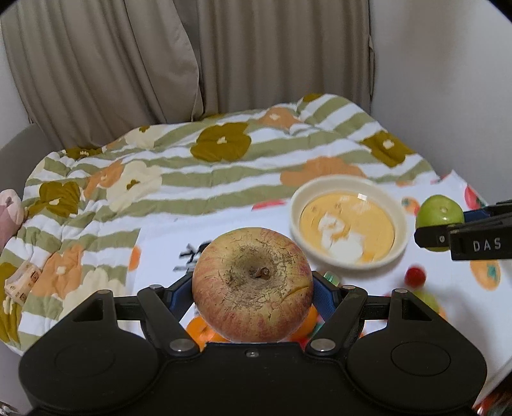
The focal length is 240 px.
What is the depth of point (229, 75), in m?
1.117
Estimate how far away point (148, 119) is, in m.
1.185
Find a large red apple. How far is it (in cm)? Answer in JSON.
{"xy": [251, 279], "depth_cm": 11.6}
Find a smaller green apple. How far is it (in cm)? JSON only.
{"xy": [440, 210], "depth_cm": 16.4}
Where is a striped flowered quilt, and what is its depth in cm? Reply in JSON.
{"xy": [89, 201], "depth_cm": 81.6}
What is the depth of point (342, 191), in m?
0.423
